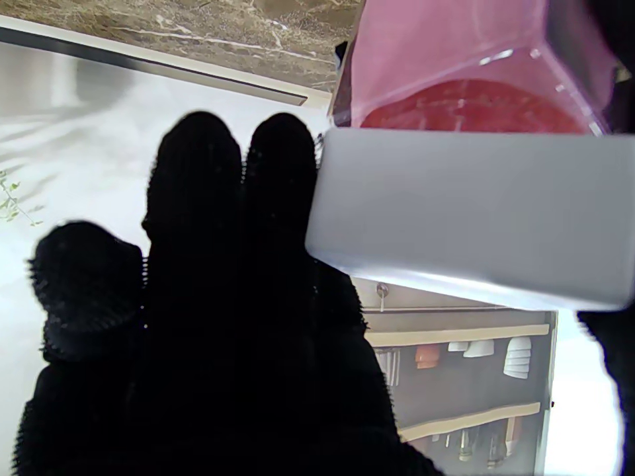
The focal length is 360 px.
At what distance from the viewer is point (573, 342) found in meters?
1.025

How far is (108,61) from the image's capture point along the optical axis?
0.498 meters

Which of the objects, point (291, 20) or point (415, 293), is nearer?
point (291, 20)

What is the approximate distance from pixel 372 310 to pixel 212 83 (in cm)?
51.7

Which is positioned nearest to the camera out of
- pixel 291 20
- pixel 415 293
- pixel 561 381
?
pixel 291 20

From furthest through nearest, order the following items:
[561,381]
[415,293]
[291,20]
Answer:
[561,381] > [415,293] > [291,20]

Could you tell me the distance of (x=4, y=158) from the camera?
1.468 feet

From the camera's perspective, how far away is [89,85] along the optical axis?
1.624ft

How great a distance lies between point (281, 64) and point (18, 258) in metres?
0.467

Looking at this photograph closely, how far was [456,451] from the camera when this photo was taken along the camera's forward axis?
896 millimetres

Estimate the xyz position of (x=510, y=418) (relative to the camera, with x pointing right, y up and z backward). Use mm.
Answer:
(477, -453, -983)

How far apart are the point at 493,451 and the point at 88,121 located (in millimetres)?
1141

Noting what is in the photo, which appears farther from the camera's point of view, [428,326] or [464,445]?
[464,445]

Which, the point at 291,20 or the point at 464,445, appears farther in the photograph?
the point at 464,445

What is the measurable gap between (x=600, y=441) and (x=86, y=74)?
1367mm

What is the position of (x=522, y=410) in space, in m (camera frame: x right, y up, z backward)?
(0.516, -0.442, -1.004)

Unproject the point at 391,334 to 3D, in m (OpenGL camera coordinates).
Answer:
(0.147, -0.198, -0.774)

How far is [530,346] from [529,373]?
0.231ft

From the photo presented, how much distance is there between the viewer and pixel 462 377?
886 millimetres

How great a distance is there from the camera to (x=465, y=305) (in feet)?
2.882

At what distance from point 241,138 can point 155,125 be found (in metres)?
0.145

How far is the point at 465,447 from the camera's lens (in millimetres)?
910

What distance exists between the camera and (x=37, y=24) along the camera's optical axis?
0.398 m
